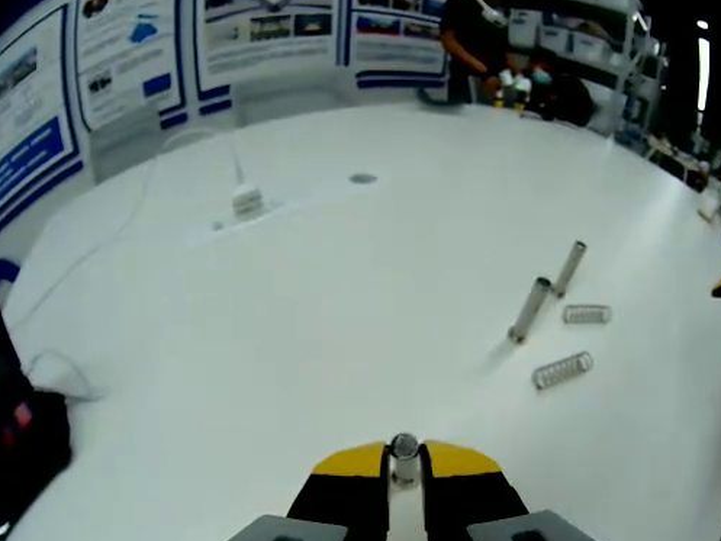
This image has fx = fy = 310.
If you measured straight from the point at (257, 447) to the point at (475, 55) with a ruler, what would you get? (in centimetres) Number only. 157.0
Which object, the point at (283, 467) or the point at (578, 329), has more distance to the camera? point at (578, 329)
Can you see whether the point at (238, 377) or the point at (257, 447) is farther from the camera? point at (238, 377)
Which one is farther, camera-wise: the point at (408, 315) or the point at (475, 55)? point at (475, 55)
